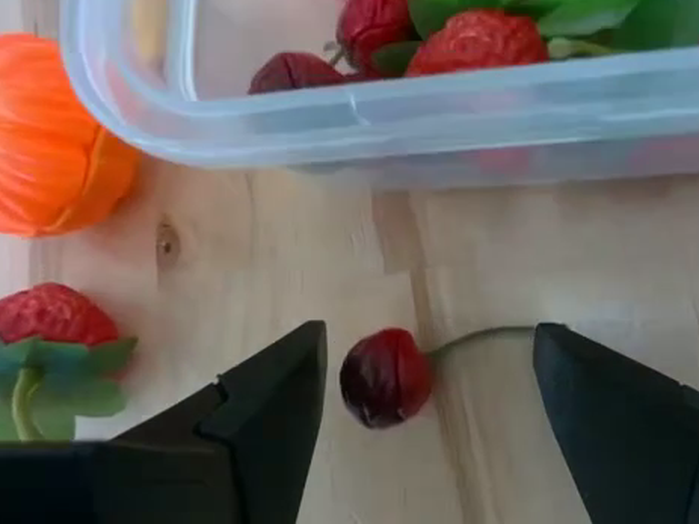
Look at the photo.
Which side of the strawberry at (36, 320), right or left, should a spoon go if it must sit between the strawberry at (36, 320) and the dark red cherry at (385, 378) in the picture?
A) left
B) right
B)
To keep the dark red cherry at (385, 378) from colliding with the strawberry at (36, 320), which sideways direction in the image should it not be moved, left or right?
A) right
B) left
B)
